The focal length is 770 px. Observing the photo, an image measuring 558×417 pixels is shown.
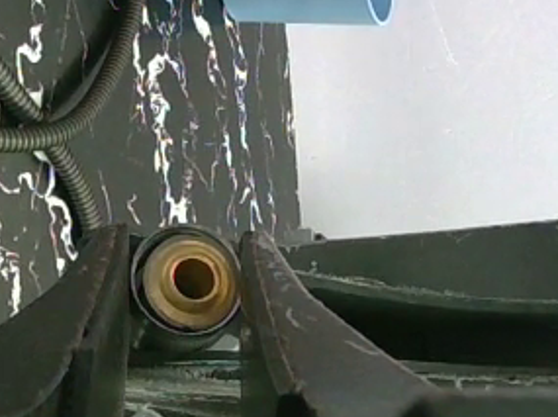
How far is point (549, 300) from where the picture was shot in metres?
0.183

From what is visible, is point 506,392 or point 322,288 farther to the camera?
point 322,288

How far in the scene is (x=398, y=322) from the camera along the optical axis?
190mm

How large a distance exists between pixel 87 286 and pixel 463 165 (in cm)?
73.5

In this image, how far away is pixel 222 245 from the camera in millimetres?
145

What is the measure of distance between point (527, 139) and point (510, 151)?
2.0 centimetres

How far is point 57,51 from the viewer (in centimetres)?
43.8

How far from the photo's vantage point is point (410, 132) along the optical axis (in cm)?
81.3

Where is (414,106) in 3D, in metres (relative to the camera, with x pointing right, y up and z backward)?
(0.138, 0.106, -0.804)

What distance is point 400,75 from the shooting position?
79.8 cm

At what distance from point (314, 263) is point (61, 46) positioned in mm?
319

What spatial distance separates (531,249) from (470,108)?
24.53 inches

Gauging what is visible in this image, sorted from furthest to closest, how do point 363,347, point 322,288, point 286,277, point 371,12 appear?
point 371,12 → point 322,288 → point 286,277 → point 363,347

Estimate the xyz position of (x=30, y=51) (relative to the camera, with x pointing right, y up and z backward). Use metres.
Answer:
(-0.141, 0.089, -0.415)

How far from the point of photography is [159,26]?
0.543 meters

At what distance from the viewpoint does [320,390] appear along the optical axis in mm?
74

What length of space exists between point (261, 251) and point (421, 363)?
86 mm

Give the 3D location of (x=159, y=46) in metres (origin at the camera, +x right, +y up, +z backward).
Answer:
(-0.087, 0.118, -0.544)

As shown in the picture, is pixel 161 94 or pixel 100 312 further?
pixel 161 94

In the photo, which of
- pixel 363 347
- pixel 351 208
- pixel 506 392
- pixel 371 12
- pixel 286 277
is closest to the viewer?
pixel 506 392

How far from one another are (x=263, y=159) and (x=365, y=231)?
0.192 m

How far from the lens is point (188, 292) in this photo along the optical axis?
14.3 centimetres

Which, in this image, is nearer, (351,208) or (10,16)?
(10,16)
